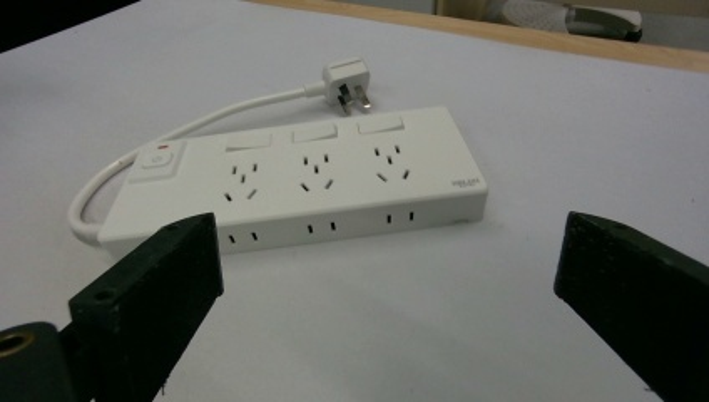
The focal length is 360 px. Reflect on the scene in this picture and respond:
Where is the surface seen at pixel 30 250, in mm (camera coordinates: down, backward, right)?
(30, -221, -197)

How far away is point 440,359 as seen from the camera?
157 mm

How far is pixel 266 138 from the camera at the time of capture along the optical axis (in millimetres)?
240

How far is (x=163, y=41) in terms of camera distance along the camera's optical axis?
1.459 ft

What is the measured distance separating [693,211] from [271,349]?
0.237 meters

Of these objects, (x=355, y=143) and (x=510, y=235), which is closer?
(x=510, y=235)

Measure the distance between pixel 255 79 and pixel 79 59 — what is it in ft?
0.795

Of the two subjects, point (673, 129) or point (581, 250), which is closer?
point (581, 250)

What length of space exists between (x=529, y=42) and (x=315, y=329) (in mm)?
391

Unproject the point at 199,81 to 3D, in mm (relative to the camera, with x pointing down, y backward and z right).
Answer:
(-119, -360, -153)

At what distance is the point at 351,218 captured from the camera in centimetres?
19.7

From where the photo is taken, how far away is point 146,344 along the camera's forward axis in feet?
0.213

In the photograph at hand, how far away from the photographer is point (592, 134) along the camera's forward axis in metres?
0.254

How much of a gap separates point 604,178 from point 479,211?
0.295 ft

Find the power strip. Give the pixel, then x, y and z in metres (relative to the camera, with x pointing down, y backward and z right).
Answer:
[301,180], at (-0.012, -0.209, -0.030)

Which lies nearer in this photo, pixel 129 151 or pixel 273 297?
pixel 273 297

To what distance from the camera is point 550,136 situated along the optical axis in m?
0.256

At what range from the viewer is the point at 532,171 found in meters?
0.233
